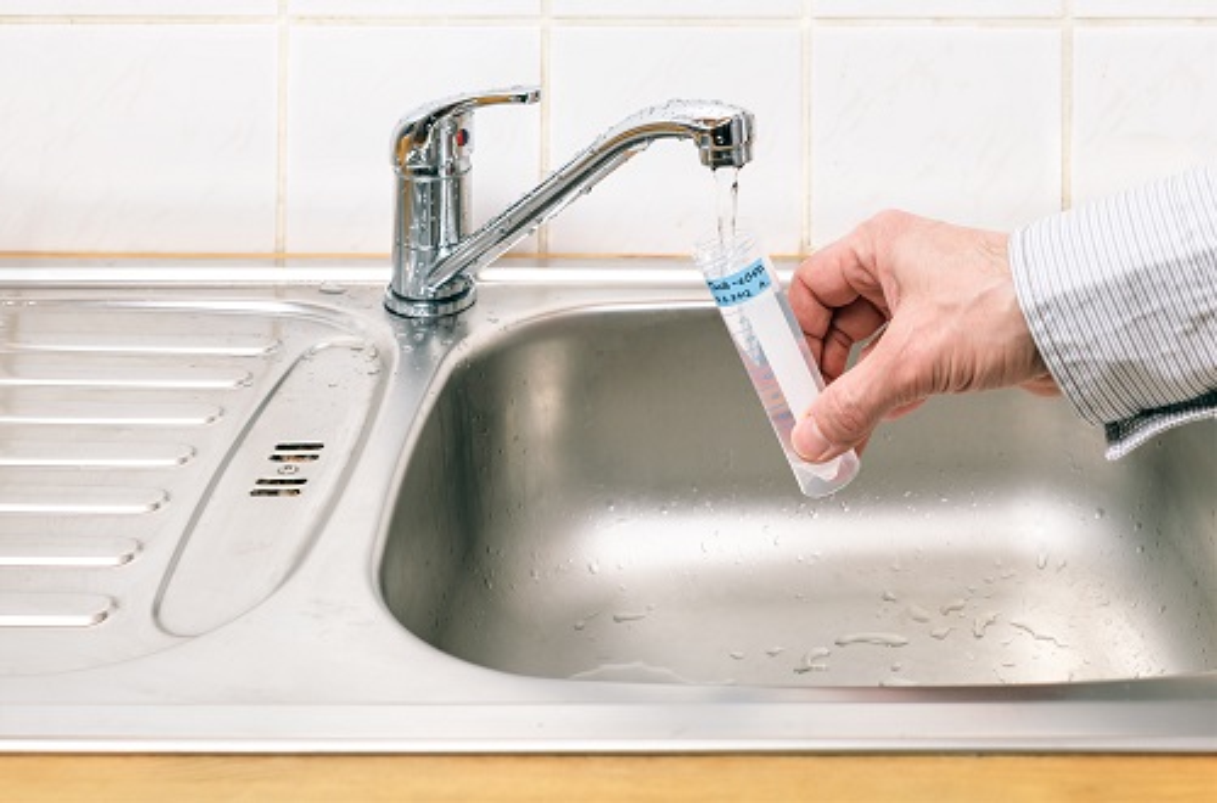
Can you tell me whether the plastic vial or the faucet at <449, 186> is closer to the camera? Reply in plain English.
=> The plastic vial is in front.
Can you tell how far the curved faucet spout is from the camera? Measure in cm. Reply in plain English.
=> Roughly 133 centimetres.
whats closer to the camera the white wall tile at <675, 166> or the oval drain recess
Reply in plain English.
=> Going with the oval drain recess.
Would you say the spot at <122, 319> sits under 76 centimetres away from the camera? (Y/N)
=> N.
